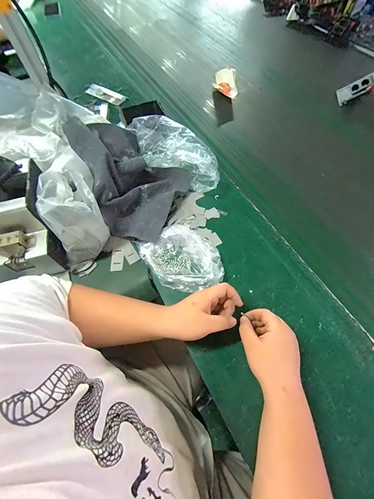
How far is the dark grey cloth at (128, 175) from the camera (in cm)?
54.0
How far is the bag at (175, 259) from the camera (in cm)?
48.6
